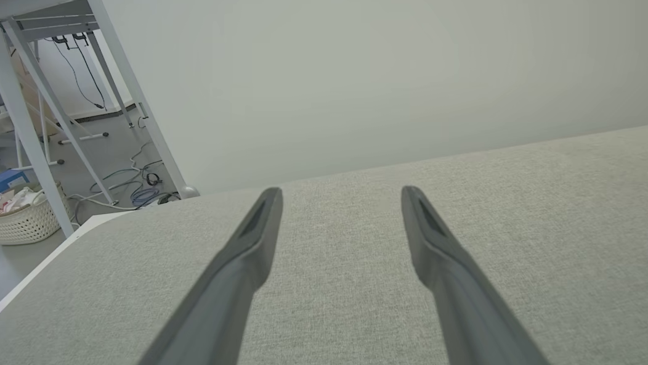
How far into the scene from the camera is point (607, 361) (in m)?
0.166

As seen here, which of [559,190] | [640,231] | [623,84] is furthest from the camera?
[623,84]

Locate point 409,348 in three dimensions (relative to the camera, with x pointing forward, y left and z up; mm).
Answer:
(197, -56, -109)

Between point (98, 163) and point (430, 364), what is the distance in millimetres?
2188

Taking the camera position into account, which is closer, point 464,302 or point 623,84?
point 464,302

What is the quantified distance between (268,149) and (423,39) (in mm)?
379

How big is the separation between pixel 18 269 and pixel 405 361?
1.443 metres

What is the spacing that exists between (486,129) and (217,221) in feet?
1.787

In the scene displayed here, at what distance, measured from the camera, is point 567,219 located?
264 mm

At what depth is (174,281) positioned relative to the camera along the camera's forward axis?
0.291 m

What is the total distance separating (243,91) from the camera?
0.600 meters

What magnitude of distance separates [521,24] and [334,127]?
380mm

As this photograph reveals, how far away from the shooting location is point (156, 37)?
0.551m

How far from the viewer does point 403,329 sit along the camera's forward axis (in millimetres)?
208

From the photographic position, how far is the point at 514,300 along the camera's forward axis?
0.686ft

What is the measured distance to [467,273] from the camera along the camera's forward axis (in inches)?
2.74

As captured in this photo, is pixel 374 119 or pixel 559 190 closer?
pixel 559 190

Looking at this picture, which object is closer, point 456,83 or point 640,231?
point 640,231

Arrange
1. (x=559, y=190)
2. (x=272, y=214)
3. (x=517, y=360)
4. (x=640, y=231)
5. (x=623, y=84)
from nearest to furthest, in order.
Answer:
1. (x=517, y=360)
2. (x=272, y=214)
3. (x=640, y=231)
4. (x=559, y=190)
5. (x=623, y=84)

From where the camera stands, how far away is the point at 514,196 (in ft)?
1.001

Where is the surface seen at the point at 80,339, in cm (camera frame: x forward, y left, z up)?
(25.4, 20.9, -13.5)

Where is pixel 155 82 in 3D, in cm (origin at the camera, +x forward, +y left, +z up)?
(60.2, 33.9, 20.2)

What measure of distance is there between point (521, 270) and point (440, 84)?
429 mm
